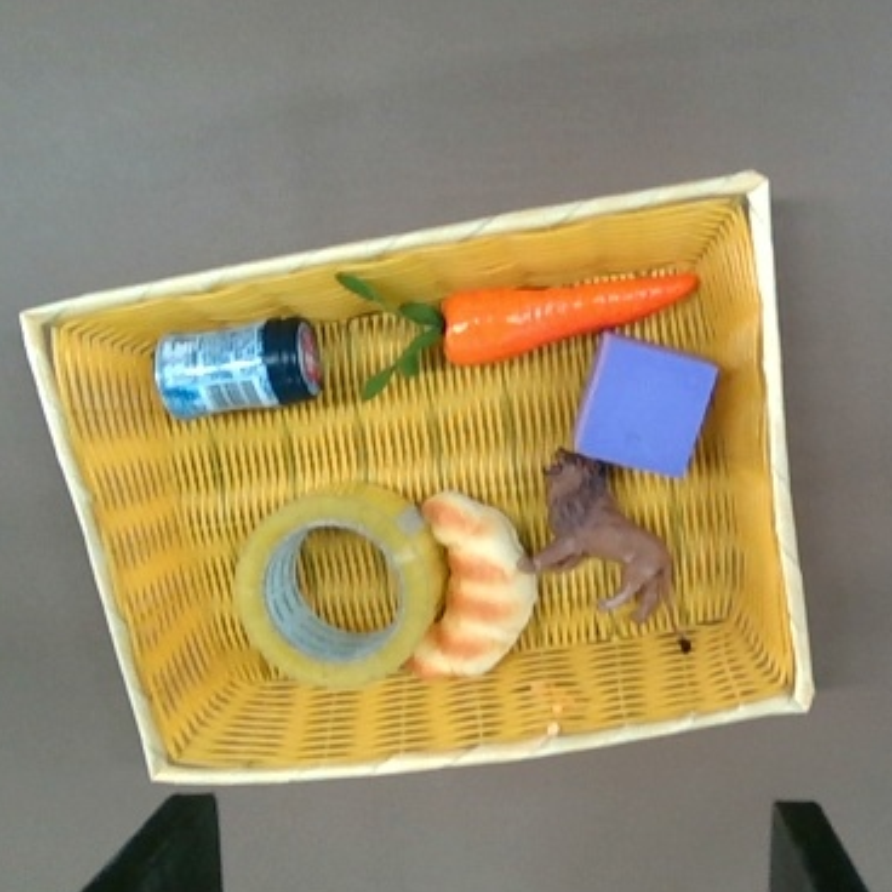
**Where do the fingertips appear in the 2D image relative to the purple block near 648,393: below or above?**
In the 2D image, the fingertips are below the purple block near 648,393.

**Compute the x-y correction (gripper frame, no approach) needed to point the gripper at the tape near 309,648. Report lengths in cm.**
It's 13.4 cm left and 8.0 cm down in the gripper's frame.

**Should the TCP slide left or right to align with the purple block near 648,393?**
I'm going with right.

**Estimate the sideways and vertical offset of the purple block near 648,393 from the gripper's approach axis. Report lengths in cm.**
You'd move 5.7 cm right and 6.7 cm up.

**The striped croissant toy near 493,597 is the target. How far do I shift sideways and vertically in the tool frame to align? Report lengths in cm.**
Move 2.7 cm left and 5.0 cm down.

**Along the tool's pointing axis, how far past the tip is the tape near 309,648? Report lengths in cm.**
It's 37.1 cm.

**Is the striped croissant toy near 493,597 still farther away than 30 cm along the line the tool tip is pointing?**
yes

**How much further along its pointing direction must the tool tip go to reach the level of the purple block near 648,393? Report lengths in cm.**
Close to 33.4 cm.

